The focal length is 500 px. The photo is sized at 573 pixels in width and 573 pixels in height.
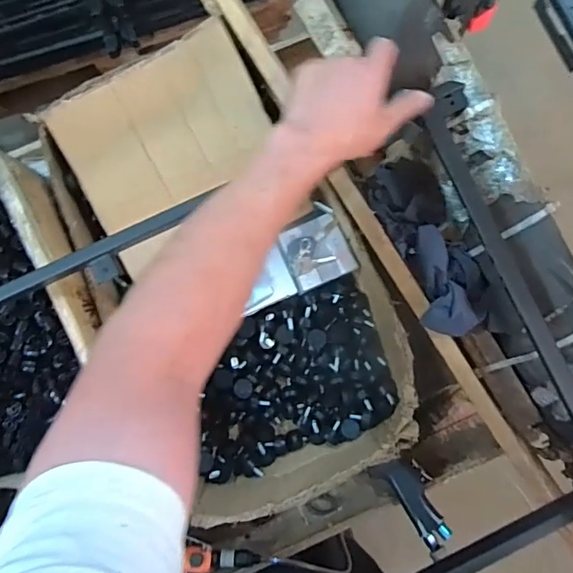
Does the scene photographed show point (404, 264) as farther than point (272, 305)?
No

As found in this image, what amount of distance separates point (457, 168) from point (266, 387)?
396mm

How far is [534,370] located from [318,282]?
0.28 m

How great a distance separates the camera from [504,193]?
1.873 feet

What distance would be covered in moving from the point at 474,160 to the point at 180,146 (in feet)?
1.19

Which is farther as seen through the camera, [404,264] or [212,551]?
[212,551]

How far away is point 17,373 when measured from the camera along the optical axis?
708 mm

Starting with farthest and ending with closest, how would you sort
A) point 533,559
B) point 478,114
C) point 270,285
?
1. point 533,559
2. point 270,285
3. point 478,114

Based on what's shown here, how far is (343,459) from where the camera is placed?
659 mm

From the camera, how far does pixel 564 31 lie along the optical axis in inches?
16.21

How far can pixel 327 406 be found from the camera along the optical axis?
2.368ft

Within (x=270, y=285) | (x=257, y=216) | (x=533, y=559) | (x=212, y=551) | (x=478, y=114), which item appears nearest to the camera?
(x=257, y=216)

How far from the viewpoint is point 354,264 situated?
65.3 centimetres

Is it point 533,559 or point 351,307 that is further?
point 533,559

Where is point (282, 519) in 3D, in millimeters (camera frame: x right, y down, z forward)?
(-6, 365, 780)

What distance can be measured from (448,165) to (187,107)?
12.90 inches

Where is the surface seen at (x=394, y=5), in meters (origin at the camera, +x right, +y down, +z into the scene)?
(0.127, -0.332, 0.588)

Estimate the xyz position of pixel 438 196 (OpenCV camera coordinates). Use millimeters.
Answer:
(184, -109, 603)

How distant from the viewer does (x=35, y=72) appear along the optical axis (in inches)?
55.67

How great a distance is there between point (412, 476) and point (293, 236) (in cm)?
40.6

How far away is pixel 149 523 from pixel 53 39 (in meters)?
1.43

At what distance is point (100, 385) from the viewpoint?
33.1 centimetres

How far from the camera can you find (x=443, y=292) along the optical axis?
0.58m
